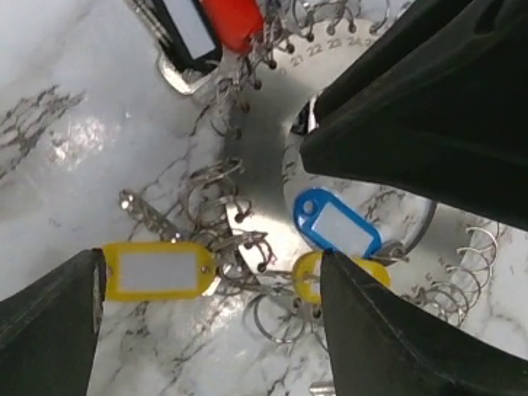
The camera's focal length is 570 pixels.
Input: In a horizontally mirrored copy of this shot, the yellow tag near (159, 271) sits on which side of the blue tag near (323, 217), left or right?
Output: right
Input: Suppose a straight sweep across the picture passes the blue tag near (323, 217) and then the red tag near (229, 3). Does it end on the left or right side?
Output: left
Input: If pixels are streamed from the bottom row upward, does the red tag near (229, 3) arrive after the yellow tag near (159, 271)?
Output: yes
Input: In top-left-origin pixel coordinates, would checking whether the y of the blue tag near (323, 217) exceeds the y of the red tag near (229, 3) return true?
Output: yes
